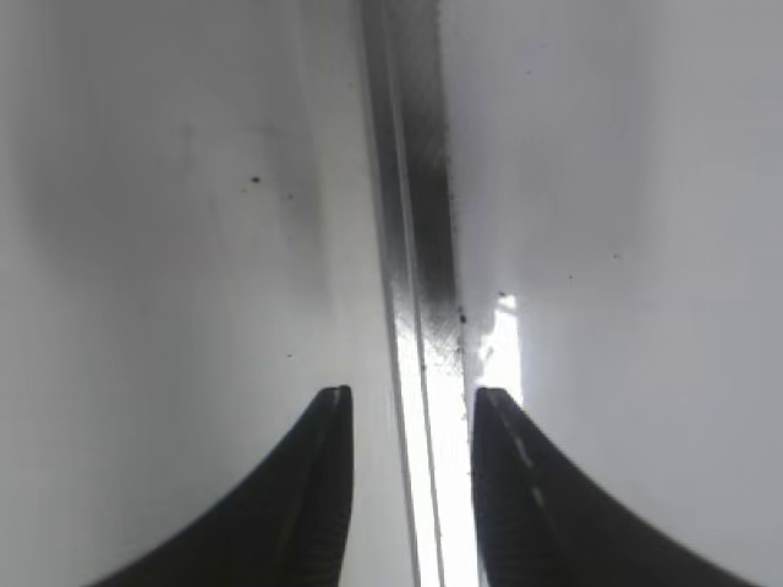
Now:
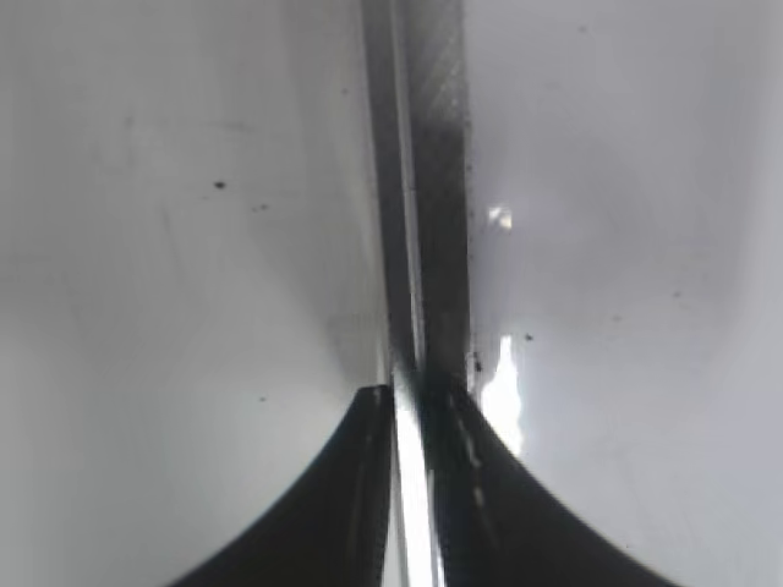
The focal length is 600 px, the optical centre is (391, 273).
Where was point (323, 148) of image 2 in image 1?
[336, 149]
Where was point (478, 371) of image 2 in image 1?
[463, 322]
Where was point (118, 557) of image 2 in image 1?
[164, 500]
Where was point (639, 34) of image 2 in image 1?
[575, 57]
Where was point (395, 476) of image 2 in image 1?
[397, 422]
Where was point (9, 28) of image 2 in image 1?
[93, 61]
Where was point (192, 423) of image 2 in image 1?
[229, 379]
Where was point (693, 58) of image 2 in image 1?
[619, 73]
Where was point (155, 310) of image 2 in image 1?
[202, 283]
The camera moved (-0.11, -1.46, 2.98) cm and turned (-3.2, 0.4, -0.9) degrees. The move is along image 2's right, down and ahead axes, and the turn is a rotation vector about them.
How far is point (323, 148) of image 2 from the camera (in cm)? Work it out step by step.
Match in image 1: (336, 149)
Lens distortion: small
Corrected for the turn = (336, 149) rotated by (3.2, -0.4, 0.9) degrees = (333, 113)
Parallax in y = 113 - 148 = -35 px
Pixels from centre = 113 - 273 = -160 px
Depth = (focal length * move down - pixels from centre * move ahead) / parallax = (600 * (-1.46) - (-160) * 2.98) / (-35) = (-876 - (-476.8)) / (-35) = -399.2 / (-35) = 11.4 cm
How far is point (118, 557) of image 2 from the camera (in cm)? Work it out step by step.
Match in image 1: (164, 500)
Lens distortion: small
Corrected for the turn = (164, 500) rotated by (3.2, -0.4, 0.9) degrees = (160, 459)
Parallax in y = 459 - 557 = -98 px
Pixels from centre = 459 - 273 = 186 px
Depth = (focal length * move down - pixels from centre * move ahead) / parallax = (600 * (-1.46) - 186 * 2.98) / (-98) = (-876 - 554.28) / (-98) = -1430.28 / (-98) = 14.6 cm
